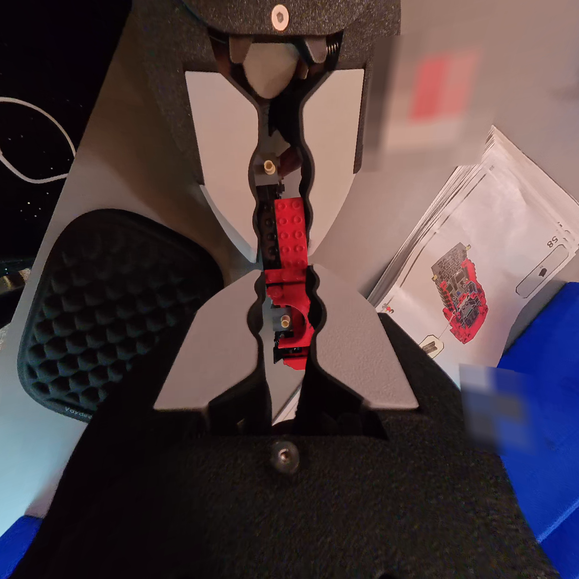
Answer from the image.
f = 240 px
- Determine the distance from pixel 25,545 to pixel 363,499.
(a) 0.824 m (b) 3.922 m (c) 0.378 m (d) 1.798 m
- (c)
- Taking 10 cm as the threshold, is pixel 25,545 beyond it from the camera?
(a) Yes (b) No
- (a)
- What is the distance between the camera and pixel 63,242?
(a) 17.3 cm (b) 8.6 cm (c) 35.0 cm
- (a)
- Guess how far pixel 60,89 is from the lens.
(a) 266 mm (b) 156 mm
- (b)
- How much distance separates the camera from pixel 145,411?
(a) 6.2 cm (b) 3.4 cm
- (a)
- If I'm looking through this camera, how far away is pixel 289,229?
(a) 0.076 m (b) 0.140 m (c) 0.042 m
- (b)
